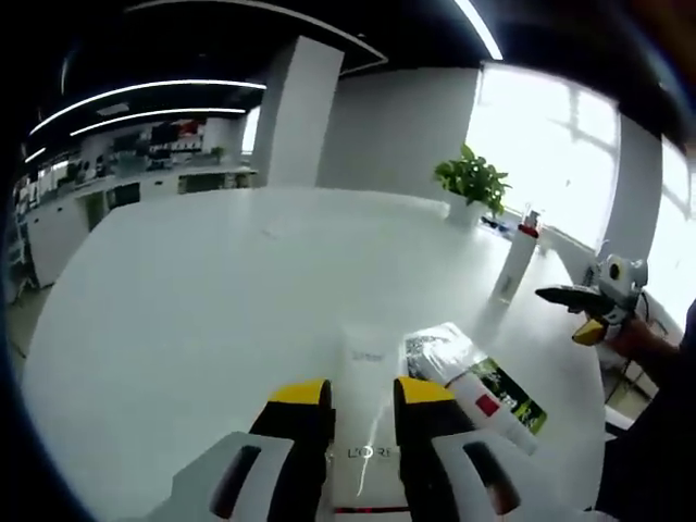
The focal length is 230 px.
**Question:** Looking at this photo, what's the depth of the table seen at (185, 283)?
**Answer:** The camera is 21.6 cm from the table seen at (185, 283).

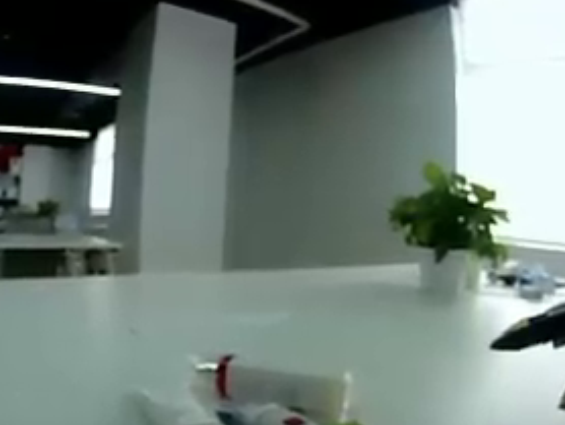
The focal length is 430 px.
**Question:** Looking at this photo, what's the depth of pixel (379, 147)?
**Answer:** The camera is 309.9 cm from pixel (379, 147).

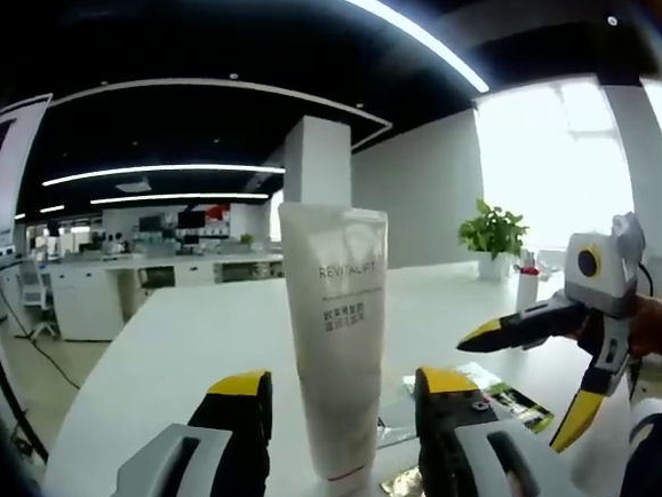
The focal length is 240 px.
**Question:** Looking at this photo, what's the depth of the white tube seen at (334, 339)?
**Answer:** The camera is 9.6 cm from the white tube seen at (334, 339).

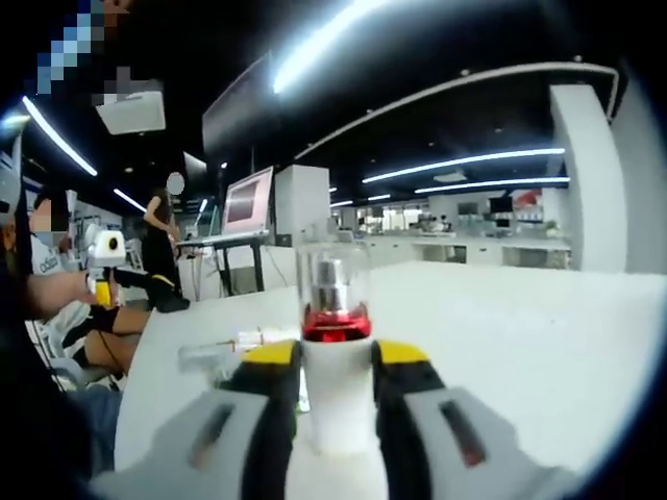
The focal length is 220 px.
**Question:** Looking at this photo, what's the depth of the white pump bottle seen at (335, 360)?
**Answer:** The camera is 9.7 cm from the white pump bottle seen at (335, 360).

